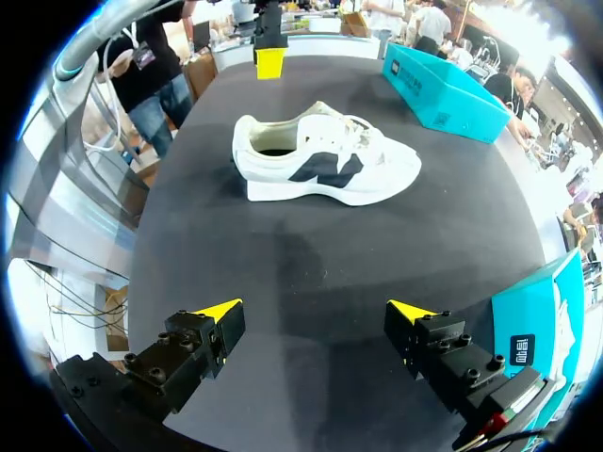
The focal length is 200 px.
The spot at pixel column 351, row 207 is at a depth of 30cm.
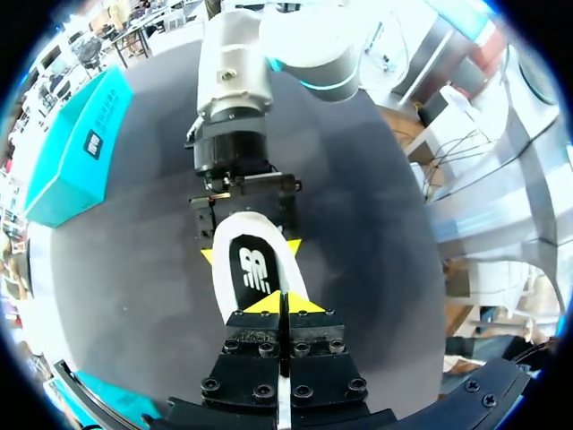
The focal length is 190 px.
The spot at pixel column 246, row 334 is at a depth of 7cm.
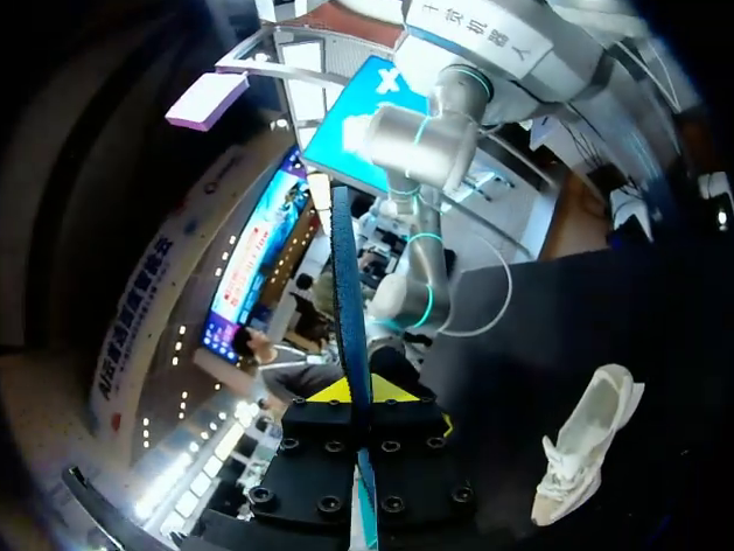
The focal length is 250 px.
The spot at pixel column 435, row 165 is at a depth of 35cm.
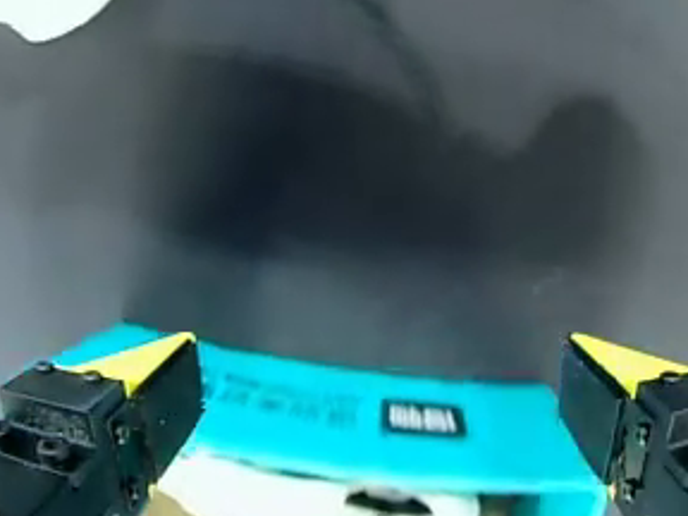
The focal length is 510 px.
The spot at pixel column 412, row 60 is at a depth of 35cm.
